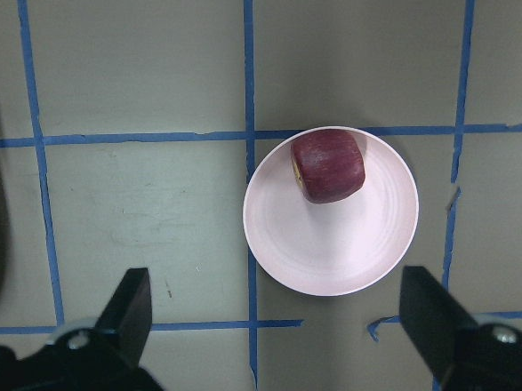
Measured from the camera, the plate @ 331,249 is 49.9 centimetres away.
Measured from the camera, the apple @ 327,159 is 40.2 centimetres away.
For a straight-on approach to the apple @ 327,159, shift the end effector 6.3 centimetres to the right and 0.4 centimetres up.
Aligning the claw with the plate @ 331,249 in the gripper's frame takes 8.5 centimetres to the right and 11.8 centimetres down.
